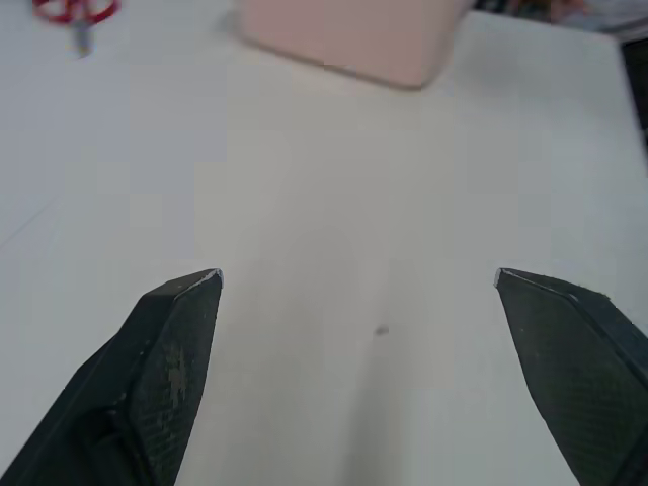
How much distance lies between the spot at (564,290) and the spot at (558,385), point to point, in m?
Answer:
0.02 m
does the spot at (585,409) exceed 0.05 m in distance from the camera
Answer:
yes
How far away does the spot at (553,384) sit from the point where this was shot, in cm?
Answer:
8 cm
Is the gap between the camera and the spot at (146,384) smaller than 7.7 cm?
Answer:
yes
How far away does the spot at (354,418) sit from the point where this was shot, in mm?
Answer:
185 mm
